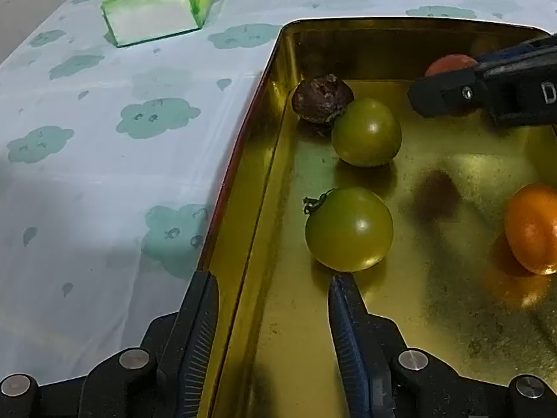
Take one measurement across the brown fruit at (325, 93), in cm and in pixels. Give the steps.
Real size ≈ 3.5 cm
Edges: (299, 120), (341, 78)
Apparent size = √((341 - 299)² + (120 - 78)²) = 59 px
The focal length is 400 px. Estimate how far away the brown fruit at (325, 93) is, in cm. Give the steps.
Depth = focal length · real size / apparent size = 400 · 3.5 / 59 = 23.7 cm
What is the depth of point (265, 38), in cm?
33.0
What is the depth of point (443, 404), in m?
0.063
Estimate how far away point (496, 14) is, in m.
0.313
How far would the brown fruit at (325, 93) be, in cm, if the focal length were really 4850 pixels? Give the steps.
Depth = focal length · real size / apparent size = 4850 · 3.5 / 59 = 287.7 cm
